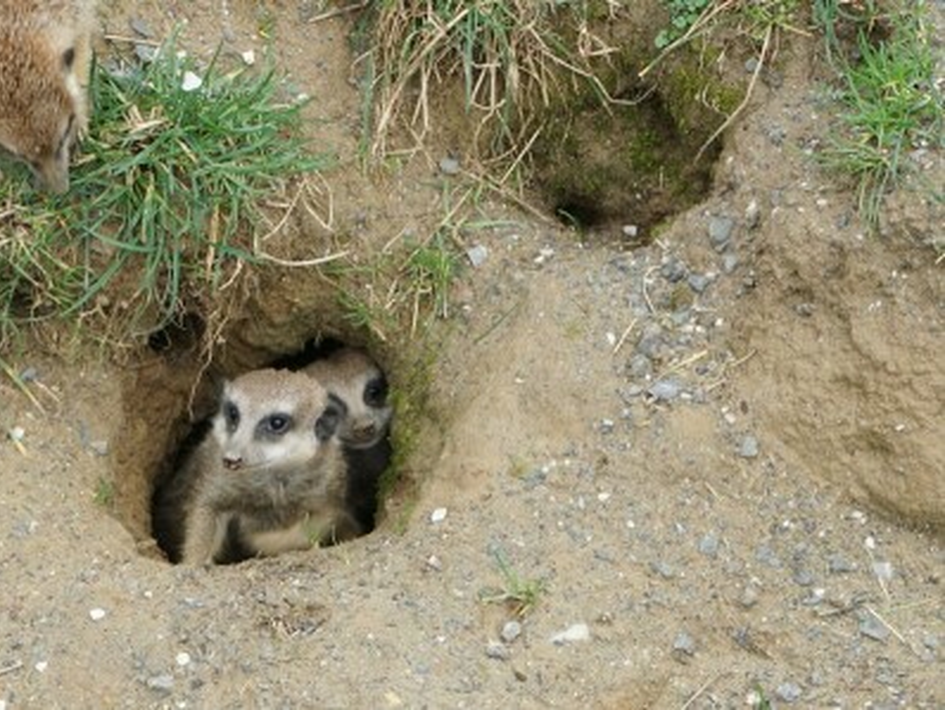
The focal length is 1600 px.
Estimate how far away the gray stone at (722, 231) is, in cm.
452.7
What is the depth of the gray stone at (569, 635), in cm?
389.5
